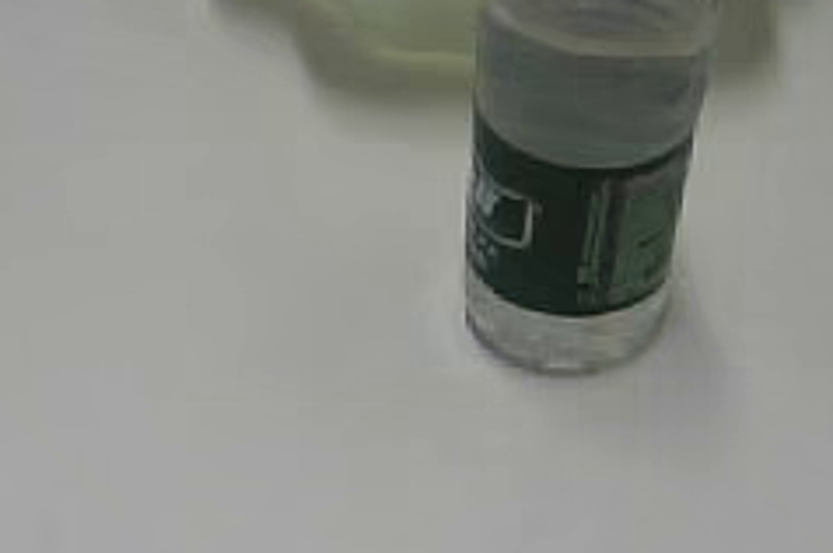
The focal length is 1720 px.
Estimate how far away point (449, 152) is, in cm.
55.4
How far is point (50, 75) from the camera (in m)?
0.57
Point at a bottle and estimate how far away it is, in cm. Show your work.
Pixel: (600, 12)
Edge pixels: (481, 21), (709, 61)
Size in pixels = √((709 − 481)² + (61 − 21)²) = 231 px
Physical size ≈ 5.6 cm
Distance = focal length × physical size / size in pixels = 1720 × 5.6 / 231 = 41.7 cm
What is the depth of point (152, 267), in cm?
51.6
